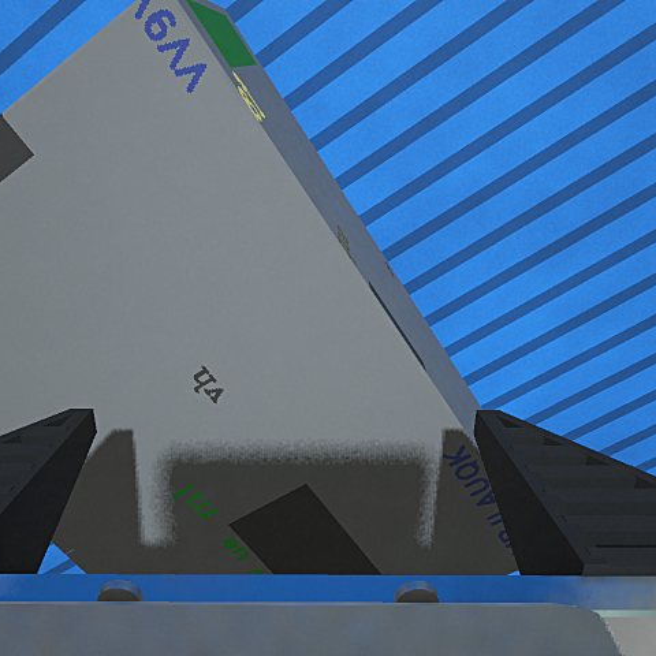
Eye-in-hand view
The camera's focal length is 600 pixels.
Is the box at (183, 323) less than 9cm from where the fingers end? yep
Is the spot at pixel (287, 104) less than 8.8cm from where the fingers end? nope
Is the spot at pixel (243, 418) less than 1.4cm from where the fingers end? nope
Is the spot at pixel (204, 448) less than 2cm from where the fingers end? nope
